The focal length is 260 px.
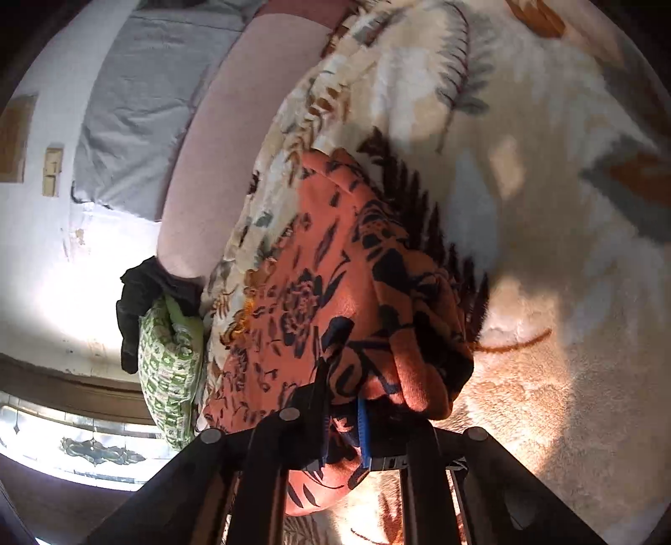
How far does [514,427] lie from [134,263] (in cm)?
102.0

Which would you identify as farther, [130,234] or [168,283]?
[130,234]

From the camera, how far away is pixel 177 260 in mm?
502

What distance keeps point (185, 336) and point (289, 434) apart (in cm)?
55.2

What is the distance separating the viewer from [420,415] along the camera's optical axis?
0.255ft

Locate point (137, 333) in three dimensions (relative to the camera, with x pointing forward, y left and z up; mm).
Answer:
(567, 584, -109)

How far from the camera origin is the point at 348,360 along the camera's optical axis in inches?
3.66

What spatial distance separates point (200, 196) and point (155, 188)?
0.601 feet

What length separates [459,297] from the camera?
12.8 centimetres

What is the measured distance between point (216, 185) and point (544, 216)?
499 millimetres

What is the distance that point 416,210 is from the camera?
16.1 cm

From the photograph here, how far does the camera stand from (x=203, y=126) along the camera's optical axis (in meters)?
0.369

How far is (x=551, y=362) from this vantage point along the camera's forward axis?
0.083 meters

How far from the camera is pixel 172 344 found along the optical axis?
1.635 ft

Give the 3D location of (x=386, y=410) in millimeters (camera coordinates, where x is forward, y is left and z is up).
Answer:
(82, -16, -40)

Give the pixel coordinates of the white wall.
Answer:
(38, 268)

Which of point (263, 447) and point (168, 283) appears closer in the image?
point (263, 447)

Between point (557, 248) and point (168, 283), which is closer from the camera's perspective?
point (557, 248)
